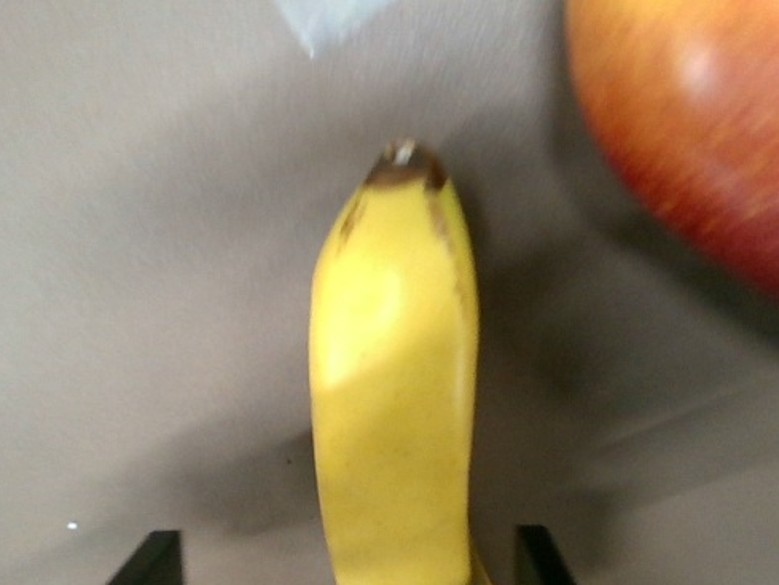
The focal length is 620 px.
Which way should the end effector shift to line up with the banana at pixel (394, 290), left or right? Format: JSON
Answer:
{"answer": "right"}
Checking: how far is the apple from my camera right now (inches)? A rough figure will do. Format: JSON
Answer:
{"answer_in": 3}
In the left-right direction, how far is the apple from the fingers (inches)? A rough figure will do. Format: JSON Use signs: + is right.
Answer:
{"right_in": 2}
Tell me whether the banana is above or below the gripper axis in the wrist view, and how far. Use inches. A rough figure will do. Format: JSON Positive means down.
Answer:
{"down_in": -3}
